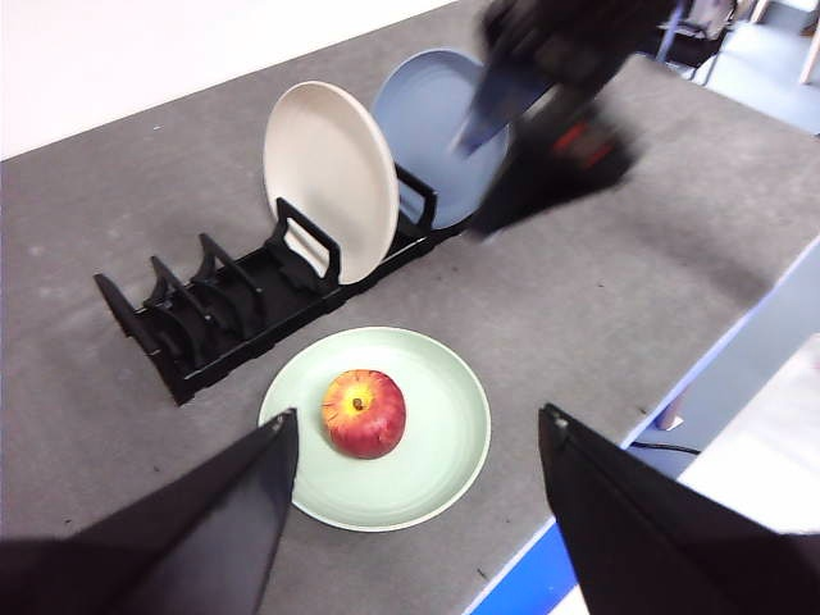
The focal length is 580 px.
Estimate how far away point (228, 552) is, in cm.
9.4
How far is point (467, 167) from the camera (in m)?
0.657
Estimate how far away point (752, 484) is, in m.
0.513
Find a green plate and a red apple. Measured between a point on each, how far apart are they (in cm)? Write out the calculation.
Green plate: at (400, 490), depth ≈ 49.0 cm
Red apple: at (363, 404), depth ≈ 48.0 cm
Difference in the image plane ≈ 8.0 cm
Depth difference = 49.0 − 48.0 = 1.0 cm
Total distance = √(difference in the image plane² + depth difference²) = √(8.0² + 1.0²) = 8.1 cm
